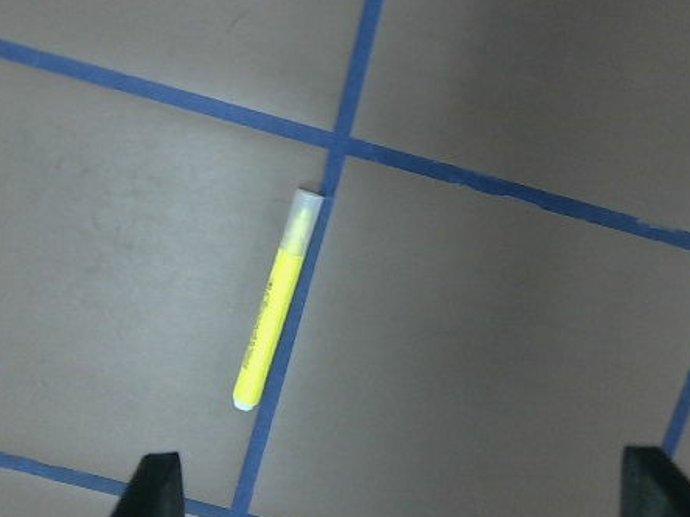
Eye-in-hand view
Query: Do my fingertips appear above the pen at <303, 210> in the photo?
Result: No.
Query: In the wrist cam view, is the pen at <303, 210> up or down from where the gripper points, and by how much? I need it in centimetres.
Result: That's 2.8 cm up, gripper frame.
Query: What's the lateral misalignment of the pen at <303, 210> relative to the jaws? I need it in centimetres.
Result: Estimate: 3.5 cm left.
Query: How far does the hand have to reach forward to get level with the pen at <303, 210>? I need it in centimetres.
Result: Looks like 24.6 cm.
